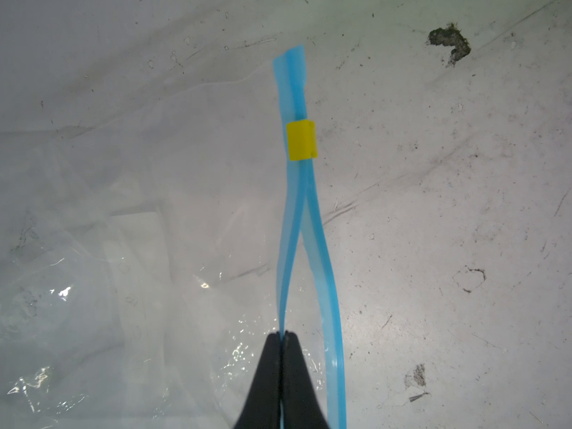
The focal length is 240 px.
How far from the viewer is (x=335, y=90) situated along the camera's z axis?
183 mm

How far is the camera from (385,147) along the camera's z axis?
186 mm

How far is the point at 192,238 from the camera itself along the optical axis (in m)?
0.198

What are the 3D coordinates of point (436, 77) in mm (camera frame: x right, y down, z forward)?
(112, -96, 180)

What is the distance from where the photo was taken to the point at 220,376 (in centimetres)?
20.9

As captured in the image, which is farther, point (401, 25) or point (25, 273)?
point (25, 273)

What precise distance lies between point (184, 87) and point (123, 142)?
65 mm

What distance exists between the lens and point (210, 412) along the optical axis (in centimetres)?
21.2

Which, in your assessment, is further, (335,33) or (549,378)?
(549,378)

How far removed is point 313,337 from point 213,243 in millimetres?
111

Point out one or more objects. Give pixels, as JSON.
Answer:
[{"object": "clear zip-top bag", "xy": [58, 292]}]

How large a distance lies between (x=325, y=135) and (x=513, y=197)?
0.151m

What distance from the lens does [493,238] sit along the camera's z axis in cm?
19.0

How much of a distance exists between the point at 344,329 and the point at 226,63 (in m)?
0.219

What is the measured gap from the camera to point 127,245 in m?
0.200

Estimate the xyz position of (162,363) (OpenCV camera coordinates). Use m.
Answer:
(-0.107, 0.120, 0.209)

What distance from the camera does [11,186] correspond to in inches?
7.84
